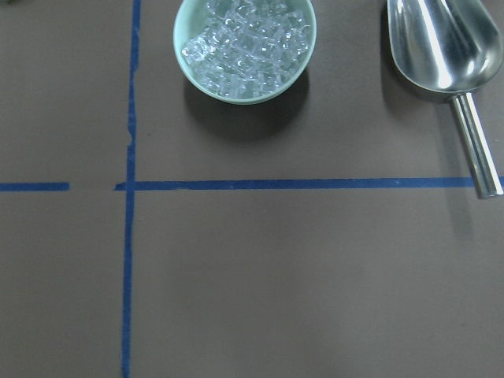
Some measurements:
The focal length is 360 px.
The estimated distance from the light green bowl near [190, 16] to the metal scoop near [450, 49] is 257 mm.
